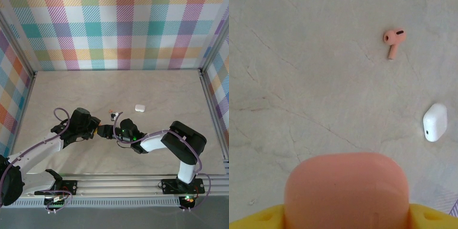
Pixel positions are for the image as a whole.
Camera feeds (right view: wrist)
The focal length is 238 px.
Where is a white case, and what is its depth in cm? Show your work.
Position in the image: (435, 123)
Endpoints: (435, 103), (435, 141)
Apparent size = 141 − 103 = 38 px
Physical size ≈ 5.8 cm
Distance = focal length × physical size / apparent size = 238 × 5.8 / 38 = 36.3 cm
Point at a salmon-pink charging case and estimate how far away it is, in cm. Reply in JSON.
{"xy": [346, 212], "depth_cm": 7.7}
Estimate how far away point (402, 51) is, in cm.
26.6
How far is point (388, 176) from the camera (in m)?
0.081
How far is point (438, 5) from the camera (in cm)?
28.3
